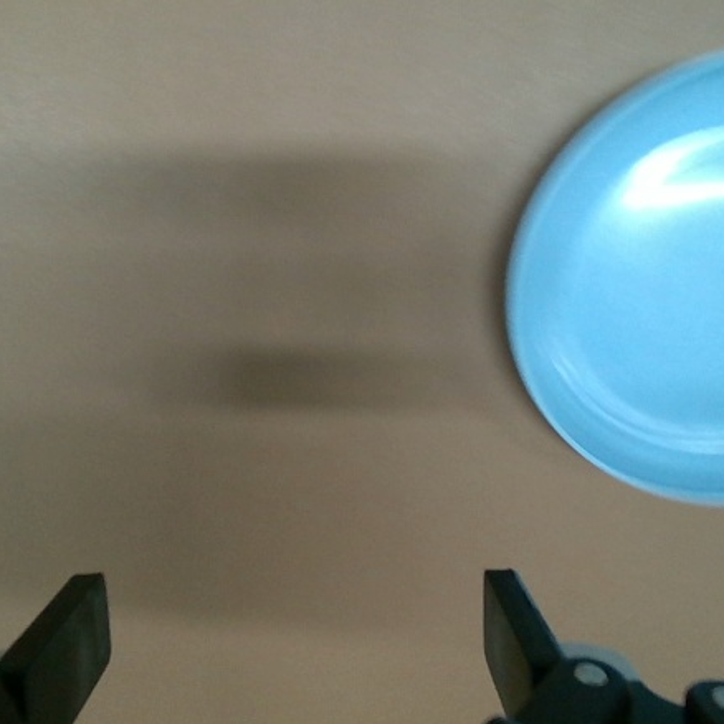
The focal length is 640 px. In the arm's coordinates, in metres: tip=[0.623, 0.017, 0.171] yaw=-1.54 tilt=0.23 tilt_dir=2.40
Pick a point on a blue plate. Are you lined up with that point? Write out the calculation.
Blue plate: pixel (686, 273)
Spot straight below the gripper: (368, 370)
Error right in the image ≈ 0.144 m
Error up in the image ≈ 0.053 m
Image right, in the arm's axes = (cos(yaw), sin(yaw)) = (cos(-1.54), sin(-1.54)) = (0.031, -1.000)
Image up, in the arm's axes = (-sin(yaw), cos(yaw)) = (1.000, 0.031)
Move = error right × image right + error up × image up = 0.144 × (0.031, -1.000) + 0.053 × (1.000, 0.031) = (0.057, -0.142) m
New position = tip + move = (0.623, 0.017) + (0.057, -0.142) = (0.680, -0.125) m
Distance to move = √(0.057² + (-0.142)²) = 0.153 m
Lined up (within 0.02 m)? 0.153 ≥ 0.02, so no
